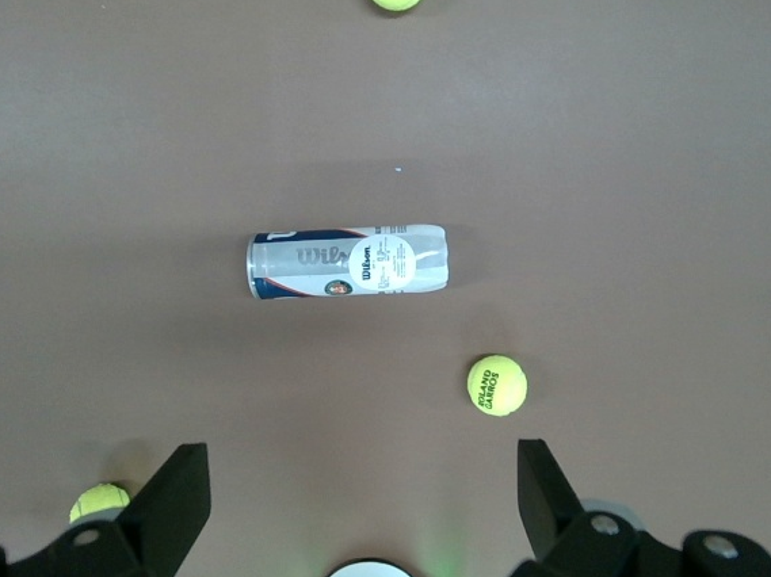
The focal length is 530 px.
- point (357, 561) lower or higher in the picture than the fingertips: lower
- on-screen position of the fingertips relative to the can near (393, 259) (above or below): below
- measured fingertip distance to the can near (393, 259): 15.2 inches
